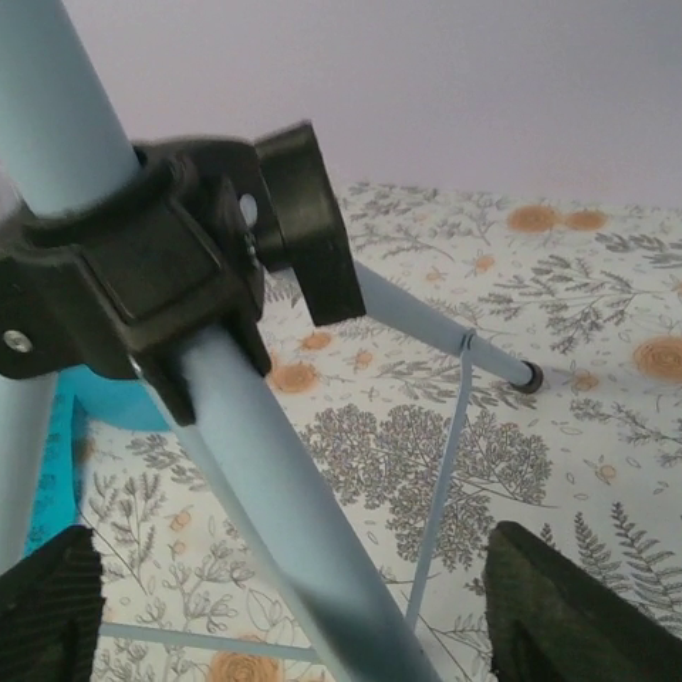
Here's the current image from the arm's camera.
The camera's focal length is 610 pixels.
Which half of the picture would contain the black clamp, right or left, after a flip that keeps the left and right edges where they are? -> left
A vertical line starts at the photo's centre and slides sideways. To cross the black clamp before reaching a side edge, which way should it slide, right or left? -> left
